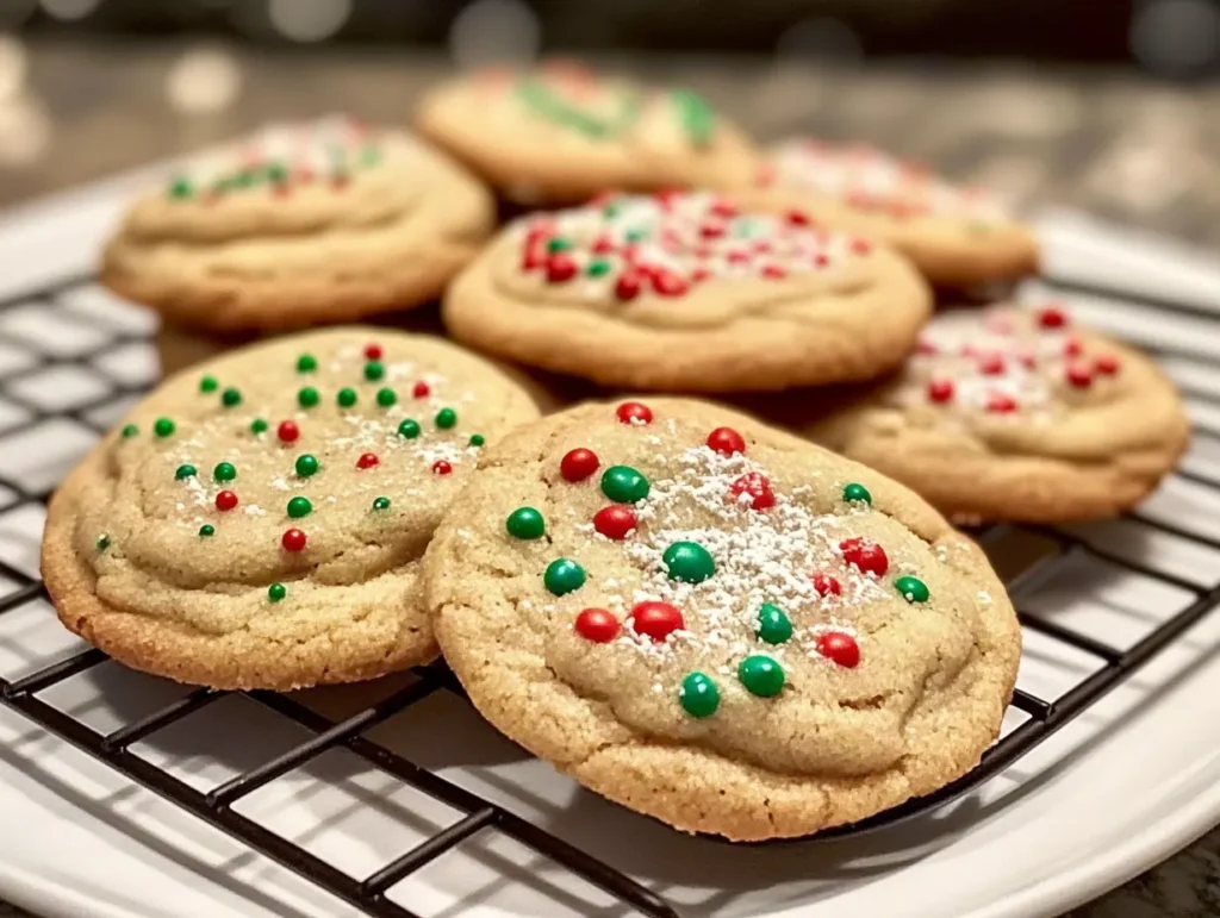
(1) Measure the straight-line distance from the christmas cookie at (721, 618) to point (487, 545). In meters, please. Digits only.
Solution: 0.033
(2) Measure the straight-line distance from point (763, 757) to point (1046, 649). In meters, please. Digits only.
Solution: 0.066
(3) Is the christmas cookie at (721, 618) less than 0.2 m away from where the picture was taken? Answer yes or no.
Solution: no
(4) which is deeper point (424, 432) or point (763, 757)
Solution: point (424, 432)
